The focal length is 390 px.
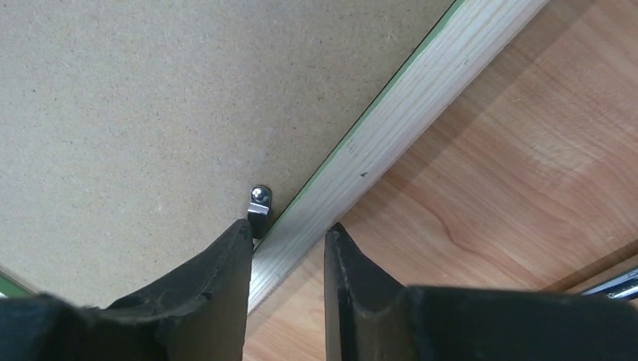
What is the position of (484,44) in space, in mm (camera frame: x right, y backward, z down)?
(41, -98, -34)

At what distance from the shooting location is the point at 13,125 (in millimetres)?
151

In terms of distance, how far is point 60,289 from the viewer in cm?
20.3

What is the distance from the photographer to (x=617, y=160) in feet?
0.398

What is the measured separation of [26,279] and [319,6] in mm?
216

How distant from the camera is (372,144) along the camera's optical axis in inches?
4.51

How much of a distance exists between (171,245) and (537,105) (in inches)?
5.90

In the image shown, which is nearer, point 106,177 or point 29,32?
point 29,32

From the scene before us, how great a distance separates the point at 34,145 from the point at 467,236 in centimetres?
17.8

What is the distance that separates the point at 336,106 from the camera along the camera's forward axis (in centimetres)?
11.9

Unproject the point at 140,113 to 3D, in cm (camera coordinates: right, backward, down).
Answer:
(-6.5, -13.6, -2.4)

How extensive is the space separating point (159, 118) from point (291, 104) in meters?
0.051

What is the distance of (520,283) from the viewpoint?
15.0 cm

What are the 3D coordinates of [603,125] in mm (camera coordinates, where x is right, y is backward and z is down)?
(84, -117, -16)

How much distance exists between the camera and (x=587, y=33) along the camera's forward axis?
0.107 m

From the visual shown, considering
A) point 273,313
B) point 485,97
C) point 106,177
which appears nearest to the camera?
point 485,97

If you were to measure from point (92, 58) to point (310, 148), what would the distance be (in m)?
0.082

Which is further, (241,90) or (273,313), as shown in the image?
(273,313)

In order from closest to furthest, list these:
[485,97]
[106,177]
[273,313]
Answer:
[485,97] < [106,177] < [273,313]

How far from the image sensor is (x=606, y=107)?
0.115 metres

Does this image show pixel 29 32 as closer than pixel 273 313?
Yes

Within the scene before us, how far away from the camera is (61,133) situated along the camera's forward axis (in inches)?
5.83

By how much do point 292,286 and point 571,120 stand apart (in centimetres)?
12.3
